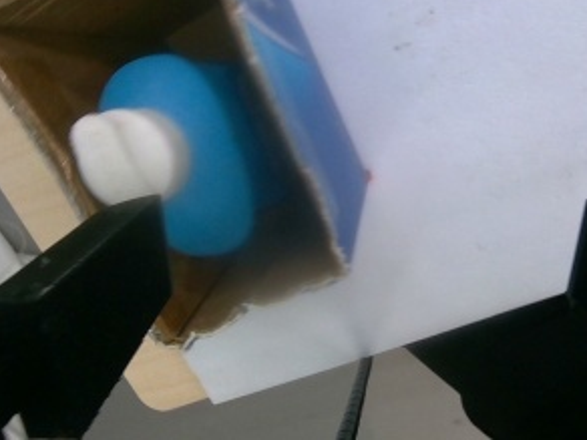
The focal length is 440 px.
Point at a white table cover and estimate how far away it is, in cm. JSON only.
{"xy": [503, 109], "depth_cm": 30.5}
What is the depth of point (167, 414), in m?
1.28
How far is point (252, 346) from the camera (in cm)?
38.6
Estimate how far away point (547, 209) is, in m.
0.32
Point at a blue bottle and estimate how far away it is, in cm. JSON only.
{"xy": [191, 155], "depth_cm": 15.6}
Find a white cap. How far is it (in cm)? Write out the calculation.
Position in the image: (129, 157)
Endpoints: (78, 162), (185, 146)
Size in the image = √((185 − 78)² + (162 − 146)²) = 108 px
Real size ≈ 3.3 cm
Distance from the camera = focal length × real size / size in the image = 440 × 3.3 / 108 = 13.4 cm
